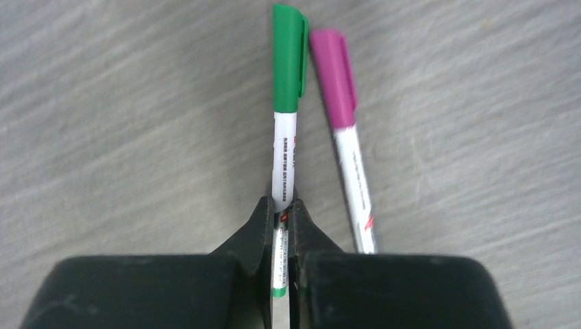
Query: open gripper how much for the purple cap at column 327, row 39 (centimetres)? Leave out the unit.
Result: 1.4
Query: Say the depth of the purple cap at column 327, row 39. [centimetres] Leave out the unit.
Result: 11.7
Query: How far does the purple cap at column 327, row 39 extend at its longest (centimetres)? Leave out the unit.
Result: 4.0
Query: Could you tell me how far apart the green cap at column 291, row 23 and the purple cap at column 327, row 39 really are (centimetres)? Leave out the unit.
Result: 1.6
